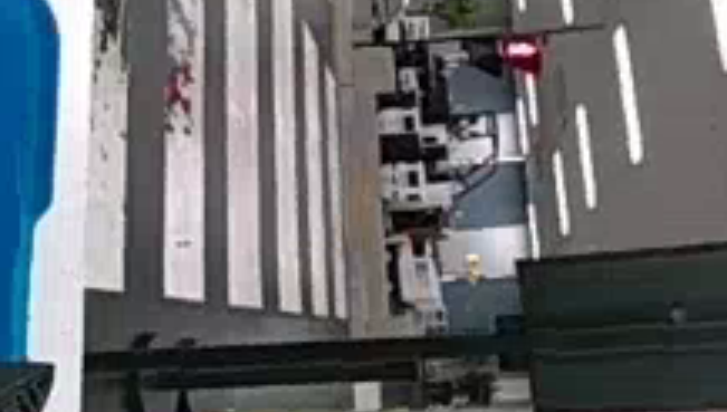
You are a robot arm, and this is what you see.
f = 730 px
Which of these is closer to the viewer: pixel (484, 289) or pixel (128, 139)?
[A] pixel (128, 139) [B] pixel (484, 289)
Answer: [A] pixel (128, 139)
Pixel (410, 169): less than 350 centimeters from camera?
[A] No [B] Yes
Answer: [A] No
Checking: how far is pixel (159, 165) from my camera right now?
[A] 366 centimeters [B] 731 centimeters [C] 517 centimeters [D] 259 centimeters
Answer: [D] 259 centimeters
